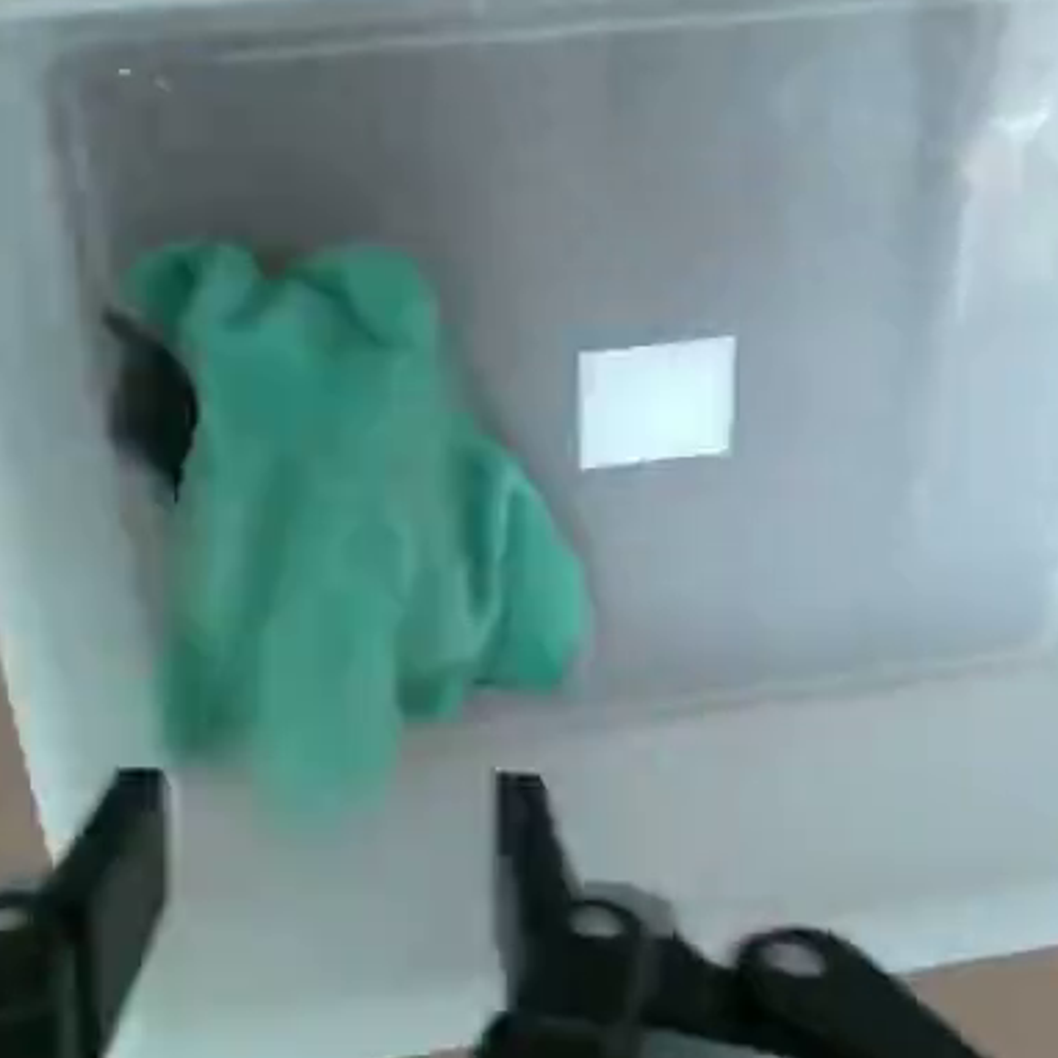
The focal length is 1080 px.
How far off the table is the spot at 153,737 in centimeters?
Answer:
1.7 centimeters
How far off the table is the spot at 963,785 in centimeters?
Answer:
4.4 centimeters
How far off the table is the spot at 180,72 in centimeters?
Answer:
0.0 centimeters
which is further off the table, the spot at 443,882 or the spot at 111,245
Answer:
the spot at 443,882
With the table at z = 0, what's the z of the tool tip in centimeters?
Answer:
15.9 centimeters
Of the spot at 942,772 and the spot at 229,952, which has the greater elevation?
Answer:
the spot at 229,952
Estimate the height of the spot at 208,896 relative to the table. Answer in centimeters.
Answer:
3.9 centimeters
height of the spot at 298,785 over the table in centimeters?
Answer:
5.9 centimeters
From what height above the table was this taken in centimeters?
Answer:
27.9 centimeters
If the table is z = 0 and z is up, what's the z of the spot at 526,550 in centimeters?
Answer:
2.6 centimeters
